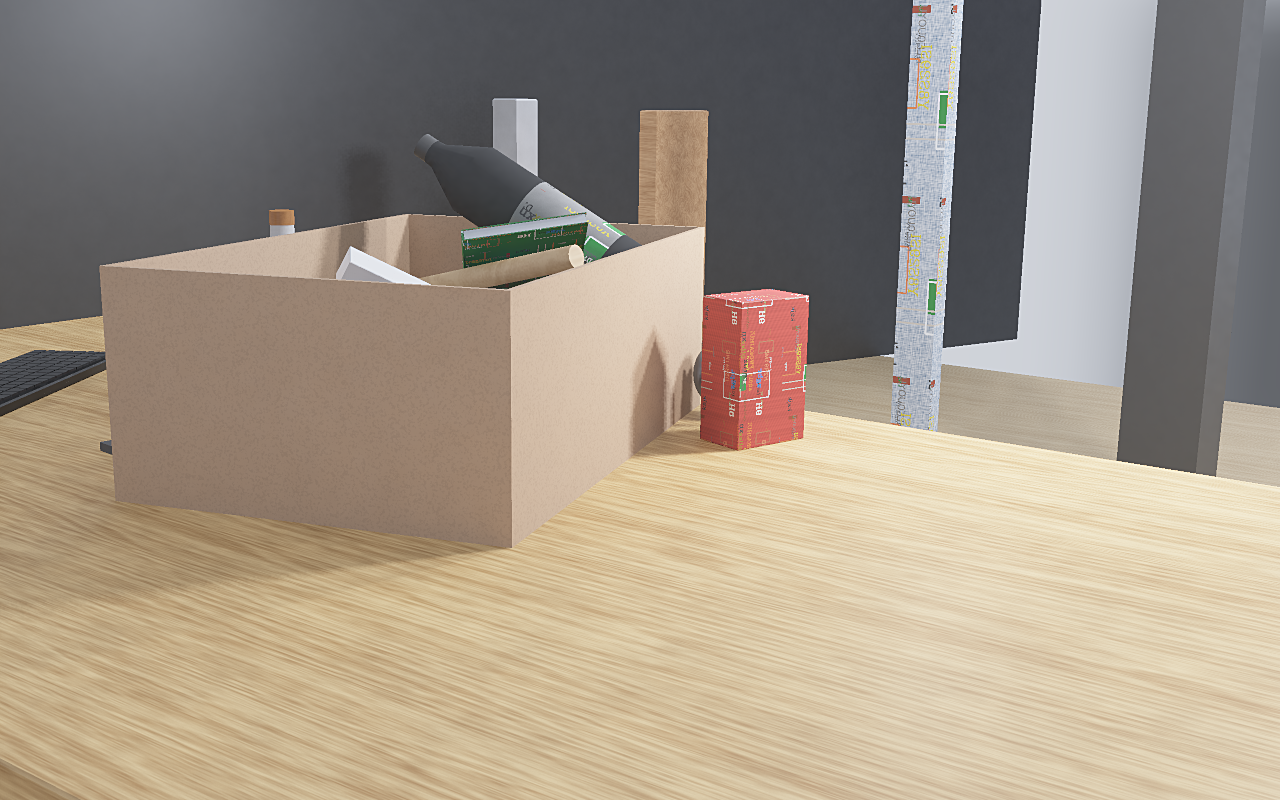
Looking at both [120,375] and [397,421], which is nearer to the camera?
[397,421]

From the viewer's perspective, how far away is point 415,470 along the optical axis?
3.964 ft

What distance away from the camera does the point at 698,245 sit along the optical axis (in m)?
1.686

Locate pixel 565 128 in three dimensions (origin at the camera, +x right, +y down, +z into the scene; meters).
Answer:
(-0.274, -0.999, 5.176)

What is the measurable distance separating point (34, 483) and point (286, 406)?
316 millimetres

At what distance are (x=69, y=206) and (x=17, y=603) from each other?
139.82 inches

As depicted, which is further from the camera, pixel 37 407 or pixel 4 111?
pixel 4 111

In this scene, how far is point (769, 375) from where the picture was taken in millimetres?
1536

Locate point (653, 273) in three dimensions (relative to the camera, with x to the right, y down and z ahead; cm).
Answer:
(1.5, -13.7, 152.1)

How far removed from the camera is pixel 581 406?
133.4cm

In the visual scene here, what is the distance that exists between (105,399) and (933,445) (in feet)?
3.281

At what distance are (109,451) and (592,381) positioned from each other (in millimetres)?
530

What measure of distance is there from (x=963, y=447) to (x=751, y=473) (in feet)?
0.892

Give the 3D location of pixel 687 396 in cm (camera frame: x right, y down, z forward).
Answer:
(5.7, -0.4, 169.3)

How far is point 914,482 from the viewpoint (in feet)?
4.638

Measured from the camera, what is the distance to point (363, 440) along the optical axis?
1.218 metres

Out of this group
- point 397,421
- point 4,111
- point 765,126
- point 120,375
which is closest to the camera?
point 397,421

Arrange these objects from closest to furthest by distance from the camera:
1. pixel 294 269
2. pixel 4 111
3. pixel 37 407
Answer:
pixel 294 269 < pixel 37 407 < pixel 4 111

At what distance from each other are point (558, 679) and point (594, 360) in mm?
483

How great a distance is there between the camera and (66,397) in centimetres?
174.1

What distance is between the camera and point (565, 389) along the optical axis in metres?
1.289

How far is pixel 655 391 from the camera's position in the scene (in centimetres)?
156.3

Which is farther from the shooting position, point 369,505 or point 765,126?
point 765,126
